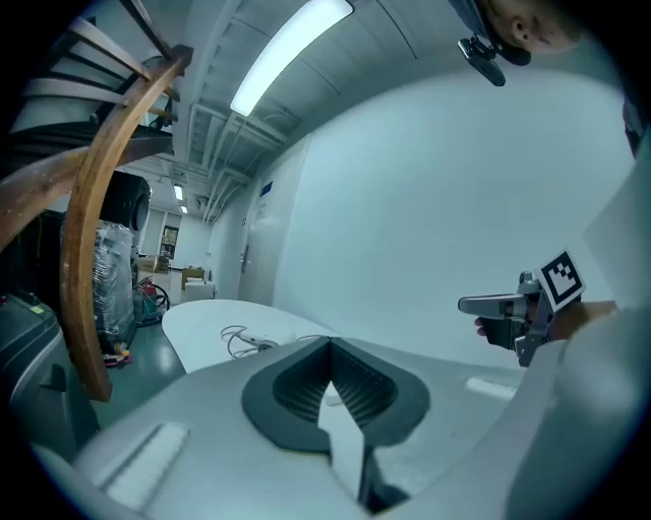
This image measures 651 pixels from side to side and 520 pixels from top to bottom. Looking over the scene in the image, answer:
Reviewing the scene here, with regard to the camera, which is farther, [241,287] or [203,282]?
[203,282]

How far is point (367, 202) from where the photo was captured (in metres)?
0.63

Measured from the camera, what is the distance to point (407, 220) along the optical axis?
502 millimetres

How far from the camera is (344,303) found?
2.081ft

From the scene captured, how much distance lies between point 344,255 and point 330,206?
0.29m

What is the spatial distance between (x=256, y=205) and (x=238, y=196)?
1.33 meters

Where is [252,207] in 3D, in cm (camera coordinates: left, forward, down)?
(89.7, 169.2, -63.9)

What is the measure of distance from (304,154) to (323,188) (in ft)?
1.59

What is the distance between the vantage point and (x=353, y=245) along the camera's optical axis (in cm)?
64.6

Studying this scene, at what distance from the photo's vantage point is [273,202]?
131.8 cm

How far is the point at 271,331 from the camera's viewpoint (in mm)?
536

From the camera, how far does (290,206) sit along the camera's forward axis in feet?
3.48

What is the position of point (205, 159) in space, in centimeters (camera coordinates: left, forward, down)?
(172.9, 162.0, -144.0)

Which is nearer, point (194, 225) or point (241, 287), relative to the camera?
point (241, 287)

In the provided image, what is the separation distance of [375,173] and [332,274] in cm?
50.3

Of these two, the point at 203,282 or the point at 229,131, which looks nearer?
the point at 229,131

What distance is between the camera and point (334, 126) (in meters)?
0.88
